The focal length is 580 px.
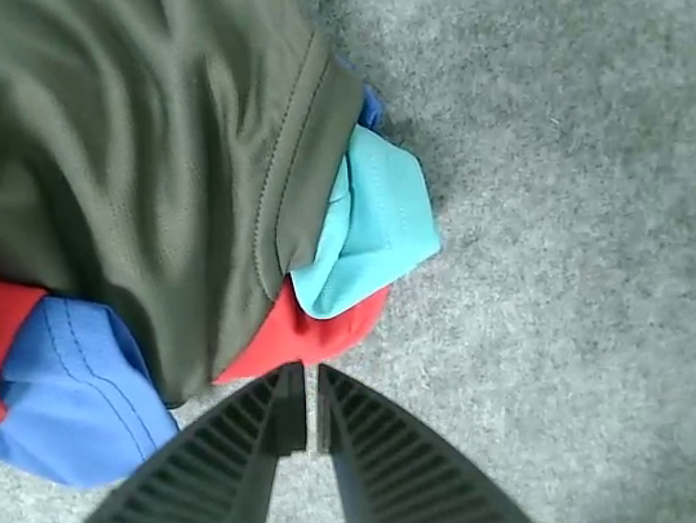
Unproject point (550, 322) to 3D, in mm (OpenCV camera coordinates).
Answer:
(82, 24, 236)

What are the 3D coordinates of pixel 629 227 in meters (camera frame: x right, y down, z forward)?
(0.108, -0.013, 0.227)

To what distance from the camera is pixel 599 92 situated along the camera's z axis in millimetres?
220

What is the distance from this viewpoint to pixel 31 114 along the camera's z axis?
14.6cm

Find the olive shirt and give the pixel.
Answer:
(123, 147)

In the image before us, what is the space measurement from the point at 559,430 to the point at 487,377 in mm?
37

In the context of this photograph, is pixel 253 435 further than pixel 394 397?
No

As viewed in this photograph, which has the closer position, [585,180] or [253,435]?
[253,435]

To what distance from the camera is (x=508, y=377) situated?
24.1cm

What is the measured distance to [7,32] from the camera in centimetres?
14.8

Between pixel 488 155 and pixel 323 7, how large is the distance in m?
0.084

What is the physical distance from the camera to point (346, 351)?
0.247 metres

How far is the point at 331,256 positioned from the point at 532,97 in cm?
9.7

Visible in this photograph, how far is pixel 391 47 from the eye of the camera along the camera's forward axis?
0.733ft

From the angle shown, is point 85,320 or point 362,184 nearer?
point 85,320

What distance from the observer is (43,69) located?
0.149m

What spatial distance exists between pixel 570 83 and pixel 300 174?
0.359 feet

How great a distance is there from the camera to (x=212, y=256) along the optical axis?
0.619ft
